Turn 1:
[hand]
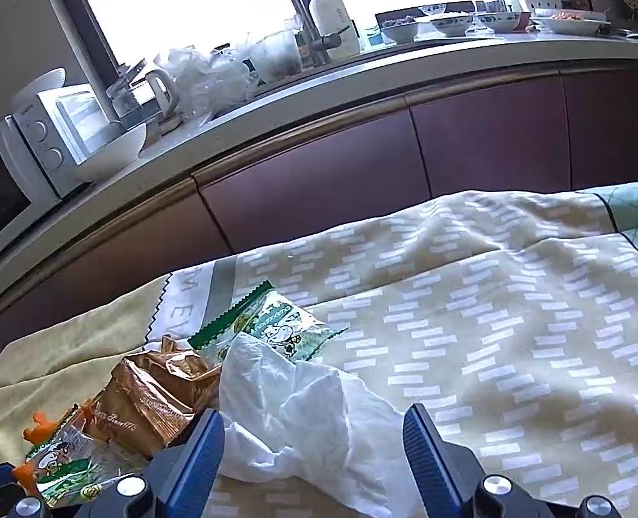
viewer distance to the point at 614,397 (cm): 10.5
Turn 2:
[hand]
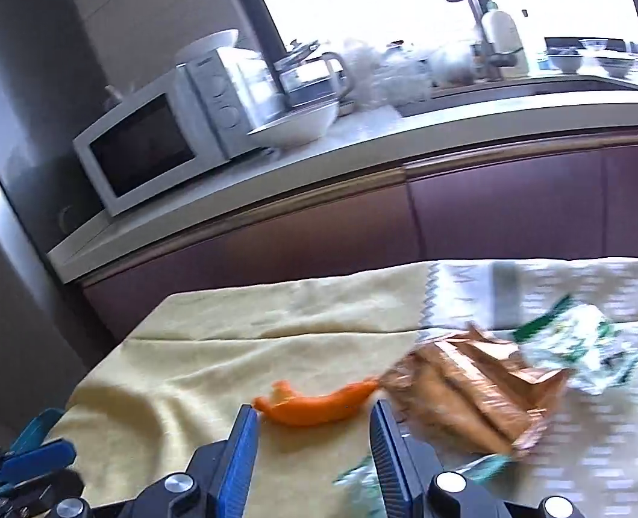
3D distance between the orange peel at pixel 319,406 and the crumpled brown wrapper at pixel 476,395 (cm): 9.4
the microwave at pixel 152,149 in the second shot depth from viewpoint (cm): 75.5
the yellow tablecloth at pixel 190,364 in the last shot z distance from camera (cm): 32.2
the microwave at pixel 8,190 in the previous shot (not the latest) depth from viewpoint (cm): 60.0
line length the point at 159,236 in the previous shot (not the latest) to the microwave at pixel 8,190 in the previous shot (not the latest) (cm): 45.6
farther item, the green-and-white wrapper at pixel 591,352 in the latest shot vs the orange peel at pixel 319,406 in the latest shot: orange peel
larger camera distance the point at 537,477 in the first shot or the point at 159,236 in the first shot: point at 159,236 in the first shot
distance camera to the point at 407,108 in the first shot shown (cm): 51.9
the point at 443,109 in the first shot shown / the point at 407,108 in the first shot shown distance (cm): 6.1
